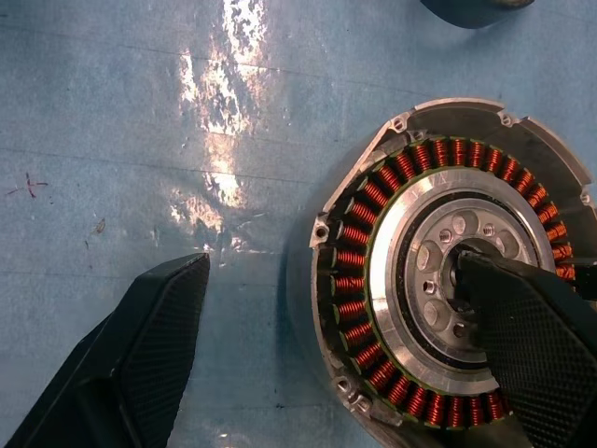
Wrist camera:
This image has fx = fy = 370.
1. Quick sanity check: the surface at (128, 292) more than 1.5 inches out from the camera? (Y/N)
Y
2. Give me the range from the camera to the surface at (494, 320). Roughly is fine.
3 inches
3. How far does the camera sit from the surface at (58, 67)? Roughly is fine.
4 inches
